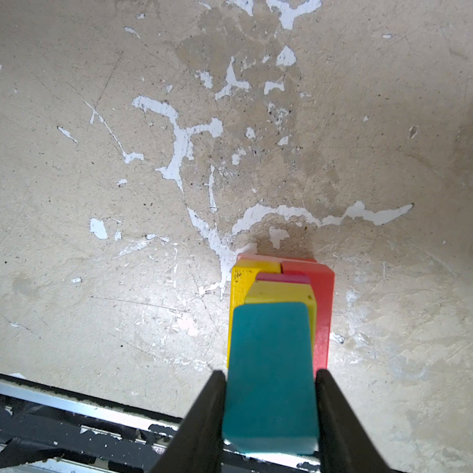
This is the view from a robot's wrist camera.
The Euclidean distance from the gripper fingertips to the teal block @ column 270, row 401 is 0.4 inches.
